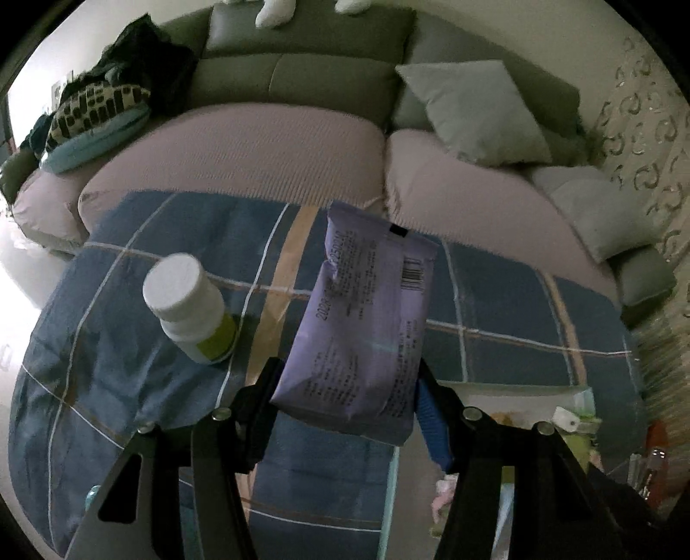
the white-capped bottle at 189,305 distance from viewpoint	0.157 m
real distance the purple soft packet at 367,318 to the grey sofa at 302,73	0.894 m
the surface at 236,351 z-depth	0.234 m
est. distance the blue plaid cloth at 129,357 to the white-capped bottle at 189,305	0.136 m
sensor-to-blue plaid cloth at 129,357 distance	0.200 m
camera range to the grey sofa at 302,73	0.617 m
